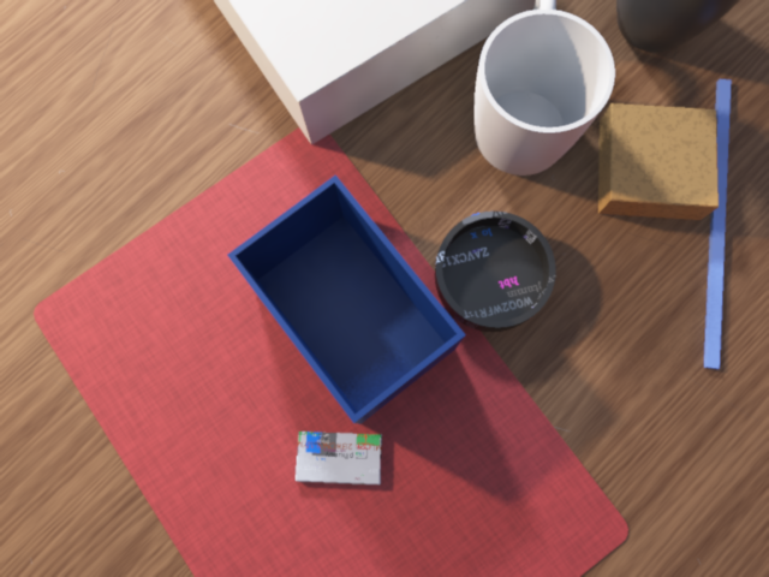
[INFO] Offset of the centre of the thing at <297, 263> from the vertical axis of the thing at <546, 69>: 18.8 cm
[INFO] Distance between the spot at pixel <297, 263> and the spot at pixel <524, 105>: 21.0 cm
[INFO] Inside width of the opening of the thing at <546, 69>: 7.8 cm
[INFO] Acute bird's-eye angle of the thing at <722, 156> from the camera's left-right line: 82 deg
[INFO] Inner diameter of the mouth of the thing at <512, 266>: 7.3 cm
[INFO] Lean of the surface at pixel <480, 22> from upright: 0 deg
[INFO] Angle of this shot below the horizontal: 78 deg
